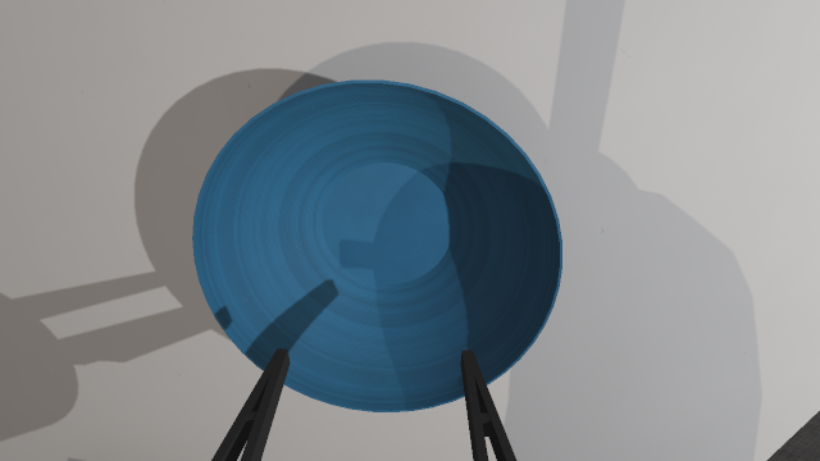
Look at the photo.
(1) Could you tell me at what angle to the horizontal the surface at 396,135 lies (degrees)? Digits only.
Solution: 44
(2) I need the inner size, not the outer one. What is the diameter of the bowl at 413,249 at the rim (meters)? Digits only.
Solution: 0.141
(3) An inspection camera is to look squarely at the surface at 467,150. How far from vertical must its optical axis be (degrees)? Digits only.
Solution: 48
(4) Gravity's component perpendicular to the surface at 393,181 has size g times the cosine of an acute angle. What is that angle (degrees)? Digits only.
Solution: 0
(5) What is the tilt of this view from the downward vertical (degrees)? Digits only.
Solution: 23
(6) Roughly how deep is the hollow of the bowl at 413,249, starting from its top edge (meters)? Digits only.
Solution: 0.047
